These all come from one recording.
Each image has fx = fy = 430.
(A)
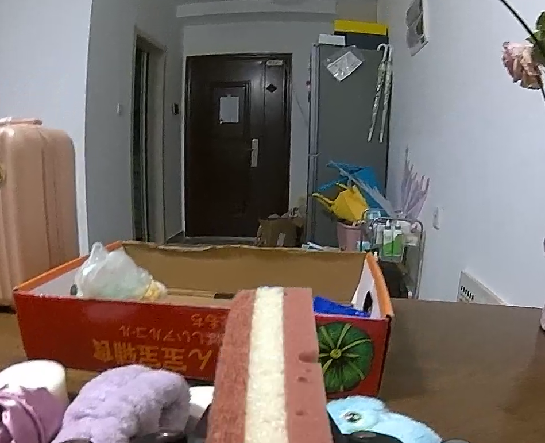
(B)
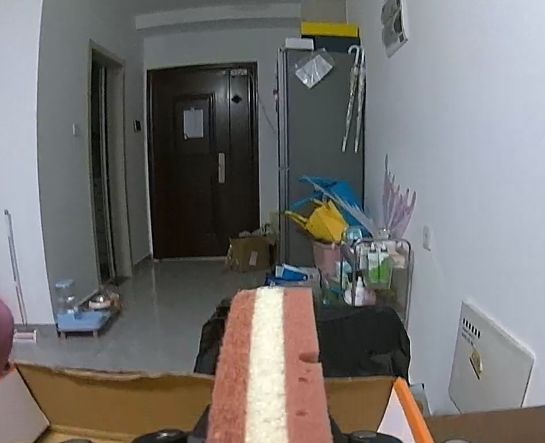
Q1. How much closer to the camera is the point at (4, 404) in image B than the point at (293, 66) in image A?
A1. 14.4 feet.

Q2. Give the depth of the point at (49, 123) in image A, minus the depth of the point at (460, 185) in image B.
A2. 4.3 feet.

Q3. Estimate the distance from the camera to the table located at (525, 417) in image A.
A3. Approximately 0.9 feet.

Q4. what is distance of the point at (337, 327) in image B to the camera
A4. Approximately 3.2 feet.

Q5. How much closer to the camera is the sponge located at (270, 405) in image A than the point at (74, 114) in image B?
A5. 9.1 feet.

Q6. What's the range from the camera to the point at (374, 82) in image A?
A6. Approximately 9.6 feet.

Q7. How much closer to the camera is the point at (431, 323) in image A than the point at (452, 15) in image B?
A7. 2.6 feet.

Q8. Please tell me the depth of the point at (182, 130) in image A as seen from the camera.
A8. Approximately 15.8 feet.

